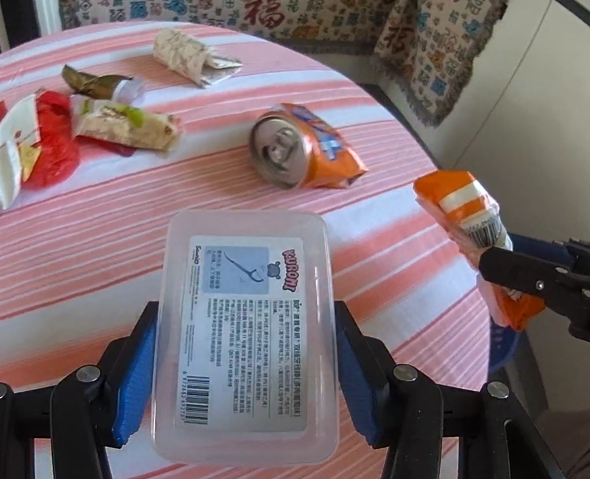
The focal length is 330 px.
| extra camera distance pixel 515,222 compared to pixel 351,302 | 52.3 centimeters |
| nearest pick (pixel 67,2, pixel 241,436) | Pixel 241,436 |
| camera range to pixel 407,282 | 24.0 centimeters |
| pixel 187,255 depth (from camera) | 10.7 centimeters |
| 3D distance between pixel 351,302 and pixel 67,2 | 93.2 centimeters |
